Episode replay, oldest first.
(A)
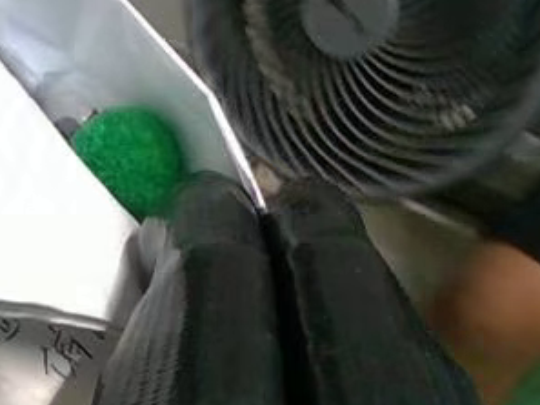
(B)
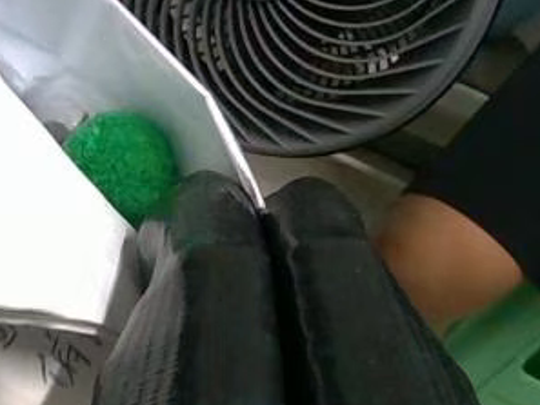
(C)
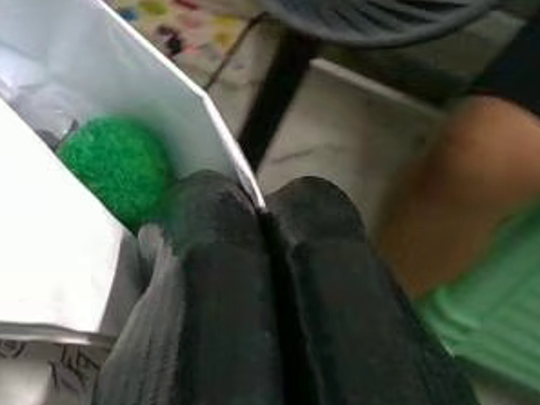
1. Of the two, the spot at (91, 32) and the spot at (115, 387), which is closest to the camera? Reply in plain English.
The spot at (115, 387) is closer to the camera.
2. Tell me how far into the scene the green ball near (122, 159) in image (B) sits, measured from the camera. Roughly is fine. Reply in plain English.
Depth: 11 cm.
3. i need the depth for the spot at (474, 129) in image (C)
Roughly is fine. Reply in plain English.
Roughly 69 cm from the viewpoint.
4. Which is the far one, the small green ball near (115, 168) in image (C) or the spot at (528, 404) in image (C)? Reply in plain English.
It's the spot at (528, 404) in image (C).
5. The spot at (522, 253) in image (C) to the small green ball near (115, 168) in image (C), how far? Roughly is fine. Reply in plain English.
I'd say 88 cm.
